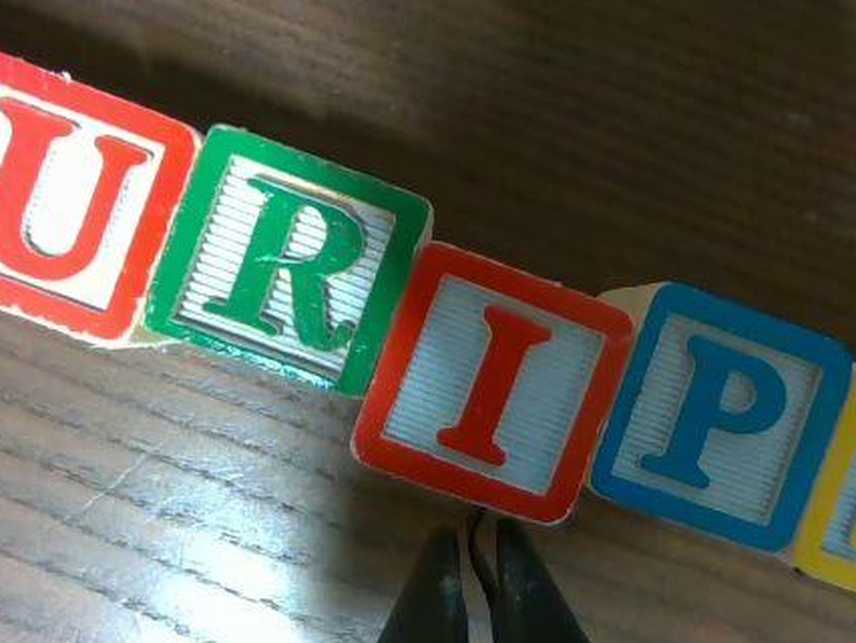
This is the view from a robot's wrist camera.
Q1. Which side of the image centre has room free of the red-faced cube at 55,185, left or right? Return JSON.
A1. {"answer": "right"}

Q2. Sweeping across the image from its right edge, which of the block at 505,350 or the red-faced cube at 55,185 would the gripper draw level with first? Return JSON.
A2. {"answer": "the block"}

